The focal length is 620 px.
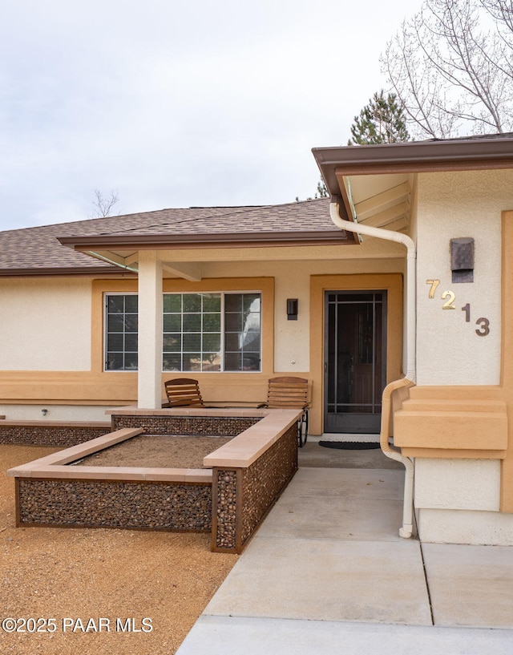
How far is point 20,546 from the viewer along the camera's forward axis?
16.0 ft

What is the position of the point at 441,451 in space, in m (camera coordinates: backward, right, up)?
(-4.74, 1.42, -0.96)

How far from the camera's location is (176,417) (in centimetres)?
813

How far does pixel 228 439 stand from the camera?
26.0 feet

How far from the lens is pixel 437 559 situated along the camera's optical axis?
4465 millimetres

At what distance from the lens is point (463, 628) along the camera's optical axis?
134 inches

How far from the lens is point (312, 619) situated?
353cm

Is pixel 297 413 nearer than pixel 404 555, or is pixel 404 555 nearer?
pixel 404 555

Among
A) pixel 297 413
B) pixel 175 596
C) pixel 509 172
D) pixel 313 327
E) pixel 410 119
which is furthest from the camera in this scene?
pixel 410 119

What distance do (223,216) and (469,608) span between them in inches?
254

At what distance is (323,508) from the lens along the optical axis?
5836mm

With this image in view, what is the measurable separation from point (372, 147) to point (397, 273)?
5245mm

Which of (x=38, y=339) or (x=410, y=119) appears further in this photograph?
(x=410, y=119)

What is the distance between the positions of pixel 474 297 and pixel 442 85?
15.8 meters

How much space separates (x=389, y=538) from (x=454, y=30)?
54.1ft

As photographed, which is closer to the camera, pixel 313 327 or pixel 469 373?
pixel 469 373

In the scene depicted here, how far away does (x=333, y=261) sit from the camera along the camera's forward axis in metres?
9.61

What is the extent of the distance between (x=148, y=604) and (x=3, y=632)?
2.70 feet

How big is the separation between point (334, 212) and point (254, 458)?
7.51 feet

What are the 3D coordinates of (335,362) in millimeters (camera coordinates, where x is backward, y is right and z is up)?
(-9938, 1275, -570)

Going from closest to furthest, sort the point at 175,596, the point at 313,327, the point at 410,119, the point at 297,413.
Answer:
the point at 175,596 < the point at 297,413 < the point at 313,327 < the point at 410,119

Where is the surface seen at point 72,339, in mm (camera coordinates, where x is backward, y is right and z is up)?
(-10609, -3172, -207)

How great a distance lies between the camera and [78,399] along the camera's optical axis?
34.2 feet
